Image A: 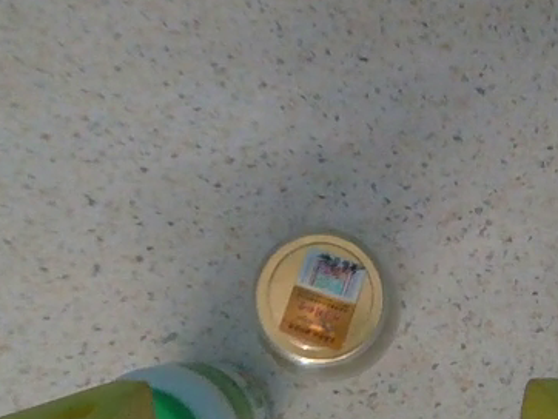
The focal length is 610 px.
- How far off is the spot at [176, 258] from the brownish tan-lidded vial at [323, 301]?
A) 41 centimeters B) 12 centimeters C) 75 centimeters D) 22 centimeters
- B) 12 centimeters
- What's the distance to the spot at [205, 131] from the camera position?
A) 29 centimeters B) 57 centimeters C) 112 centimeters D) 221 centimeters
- A) 29 centimeters
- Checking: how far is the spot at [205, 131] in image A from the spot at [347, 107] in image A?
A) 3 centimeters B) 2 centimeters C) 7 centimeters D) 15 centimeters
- C) 7 centimeters
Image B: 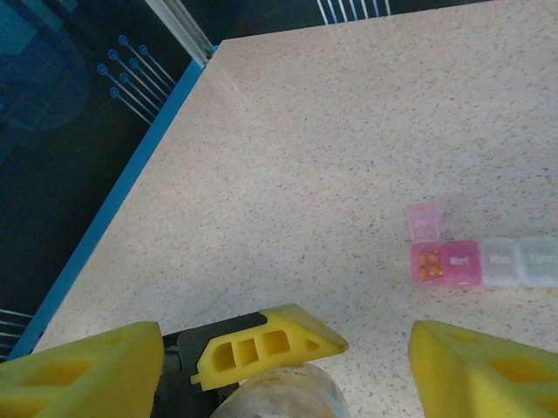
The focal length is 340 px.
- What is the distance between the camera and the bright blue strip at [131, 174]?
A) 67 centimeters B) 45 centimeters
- A) 67 centimeters
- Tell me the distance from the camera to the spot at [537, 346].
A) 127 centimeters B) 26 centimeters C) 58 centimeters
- B) 26 centimeters
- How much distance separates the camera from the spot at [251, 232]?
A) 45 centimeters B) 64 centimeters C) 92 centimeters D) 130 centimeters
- A) 45 centimeters
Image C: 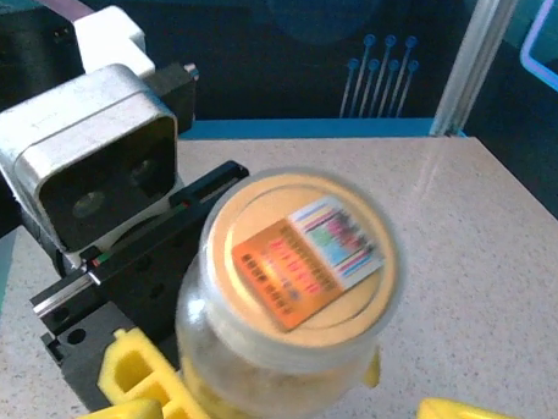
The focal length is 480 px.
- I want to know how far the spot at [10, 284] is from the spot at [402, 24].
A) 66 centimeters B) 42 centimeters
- A) 66 centimeters
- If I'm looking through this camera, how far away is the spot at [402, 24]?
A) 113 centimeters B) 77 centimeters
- B) 77 centimeters
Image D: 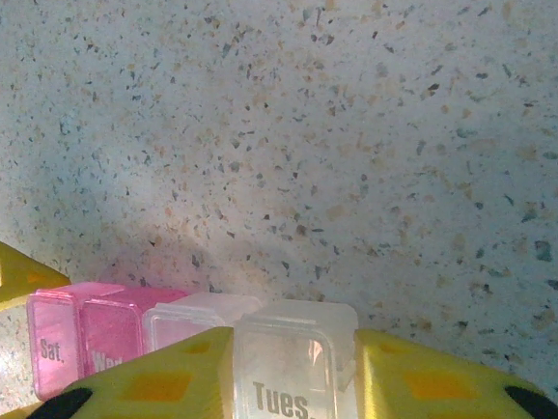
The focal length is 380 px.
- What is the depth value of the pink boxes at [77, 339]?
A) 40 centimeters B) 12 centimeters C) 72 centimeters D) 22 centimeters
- B) 12 centimeters
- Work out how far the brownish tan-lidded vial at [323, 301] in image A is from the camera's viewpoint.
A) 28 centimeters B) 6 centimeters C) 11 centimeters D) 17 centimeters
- D) 17 centimeters
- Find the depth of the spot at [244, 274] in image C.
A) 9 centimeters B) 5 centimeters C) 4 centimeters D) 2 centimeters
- A) 9 centimeters
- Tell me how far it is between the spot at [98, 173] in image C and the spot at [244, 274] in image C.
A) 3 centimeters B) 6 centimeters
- B) 6 centimeters
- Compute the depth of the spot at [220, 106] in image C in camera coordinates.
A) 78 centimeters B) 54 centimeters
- A) 78 centimeters
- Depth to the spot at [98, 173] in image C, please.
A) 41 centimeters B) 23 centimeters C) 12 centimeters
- C) 12 centimeters
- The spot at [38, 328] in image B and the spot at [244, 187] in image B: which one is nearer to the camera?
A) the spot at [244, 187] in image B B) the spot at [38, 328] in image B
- A) the spot at [244, 187] in image B
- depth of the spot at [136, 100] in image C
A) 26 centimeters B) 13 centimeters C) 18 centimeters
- B) 13 centimeters
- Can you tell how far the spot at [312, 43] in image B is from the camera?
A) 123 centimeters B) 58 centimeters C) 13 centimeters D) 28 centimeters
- B) 58 centimeters
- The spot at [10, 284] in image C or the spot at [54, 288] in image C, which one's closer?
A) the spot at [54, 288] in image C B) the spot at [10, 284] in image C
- A) the spot at [54, 288] in image C
